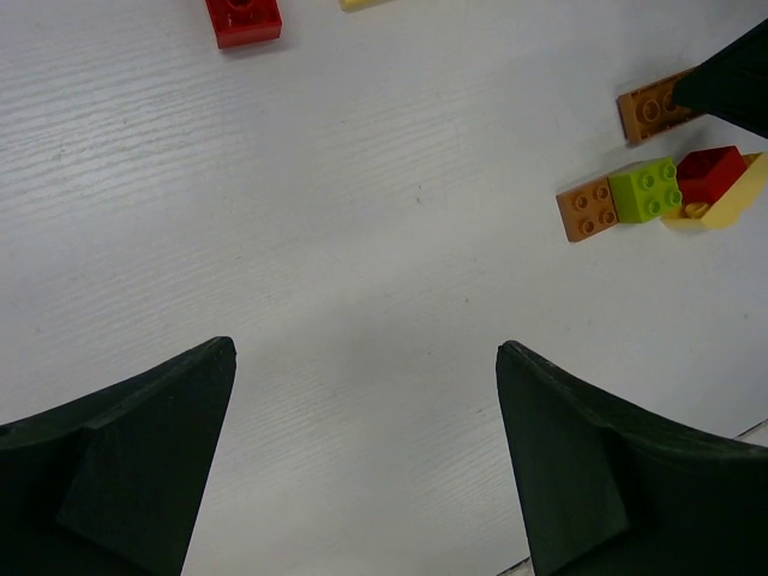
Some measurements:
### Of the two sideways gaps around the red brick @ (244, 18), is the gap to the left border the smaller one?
Yes.

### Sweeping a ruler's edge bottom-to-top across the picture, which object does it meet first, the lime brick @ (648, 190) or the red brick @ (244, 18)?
The lime brick.

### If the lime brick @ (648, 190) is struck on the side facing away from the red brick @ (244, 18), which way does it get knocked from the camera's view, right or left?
Left.

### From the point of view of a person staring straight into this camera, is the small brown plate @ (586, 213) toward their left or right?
Left.

